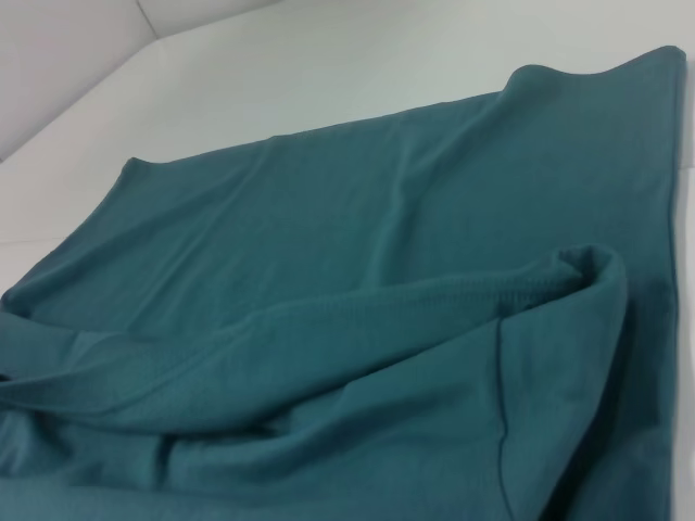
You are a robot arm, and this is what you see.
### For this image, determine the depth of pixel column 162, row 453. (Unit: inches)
~13.7 inches

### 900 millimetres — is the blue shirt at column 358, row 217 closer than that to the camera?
yes

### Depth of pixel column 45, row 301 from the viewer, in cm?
~54.6 centimetres

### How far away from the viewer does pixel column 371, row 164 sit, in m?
~0.515 metres

